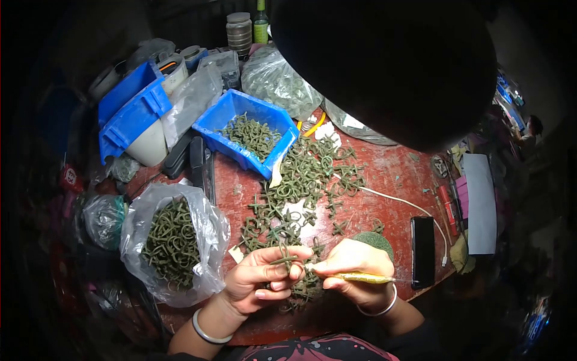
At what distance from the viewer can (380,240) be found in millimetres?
315

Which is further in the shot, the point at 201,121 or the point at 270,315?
the point at 201,121

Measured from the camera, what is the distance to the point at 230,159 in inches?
14.22

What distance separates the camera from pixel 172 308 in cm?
24.5

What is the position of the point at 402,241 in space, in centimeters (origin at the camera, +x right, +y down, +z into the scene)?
(22.9, 11.3, 34.4)

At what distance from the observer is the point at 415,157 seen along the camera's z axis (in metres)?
0.424

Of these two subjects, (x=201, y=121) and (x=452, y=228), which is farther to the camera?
(x=452, y=228)

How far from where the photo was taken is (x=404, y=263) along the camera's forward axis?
0.326 metres

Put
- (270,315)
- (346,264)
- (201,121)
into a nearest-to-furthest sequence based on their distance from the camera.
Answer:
(346,264)
(270,315)
(201,121)

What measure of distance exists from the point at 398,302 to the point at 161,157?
1.793 feet

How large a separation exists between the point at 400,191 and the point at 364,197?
4.08 inches

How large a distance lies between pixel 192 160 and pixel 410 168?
0.498 m

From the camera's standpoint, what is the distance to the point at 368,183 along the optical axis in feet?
1.247

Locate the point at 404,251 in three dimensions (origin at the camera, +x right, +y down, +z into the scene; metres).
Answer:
(0.230, 0.135, 0.335)

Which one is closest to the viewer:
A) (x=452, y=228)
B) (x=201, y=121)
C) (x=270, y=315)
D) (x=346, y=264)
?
(x=346, y=264)

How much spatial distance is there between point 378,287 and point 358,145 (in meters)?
0.323

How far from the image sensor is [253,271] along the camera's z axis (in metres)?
0.194

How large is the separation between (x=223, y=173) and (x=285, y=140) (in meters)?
0.139

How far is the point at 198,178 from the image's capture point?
0.295 meters

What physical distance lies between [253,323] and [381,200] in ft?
1.175

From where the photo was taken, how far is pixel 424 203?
38.2cm

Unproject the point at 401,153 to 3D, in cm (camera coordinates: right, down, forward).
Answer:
(27.1, -9.3, 42.3)
